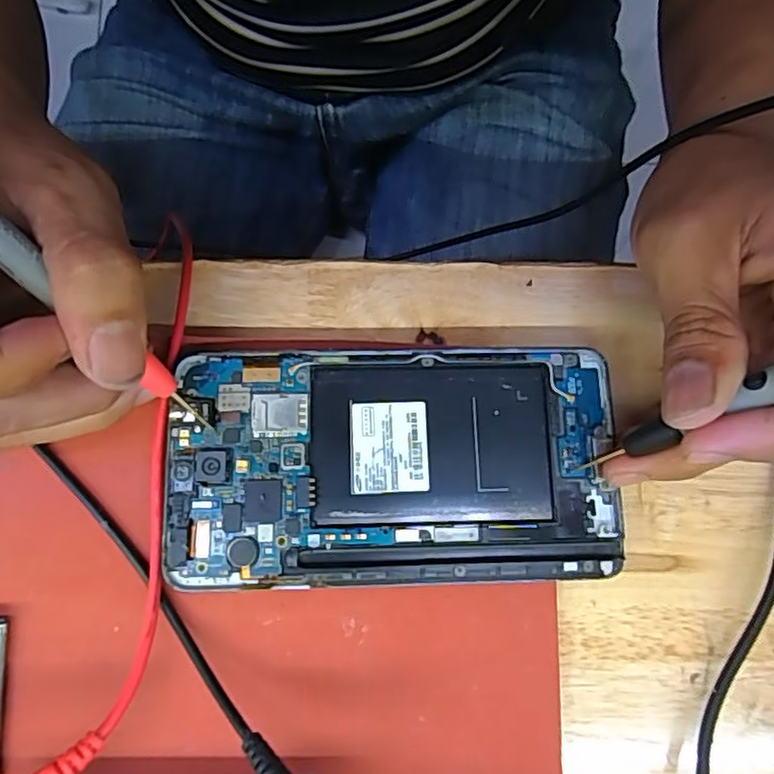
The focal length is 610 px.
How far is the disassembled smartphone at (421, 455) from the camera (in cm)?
20.4
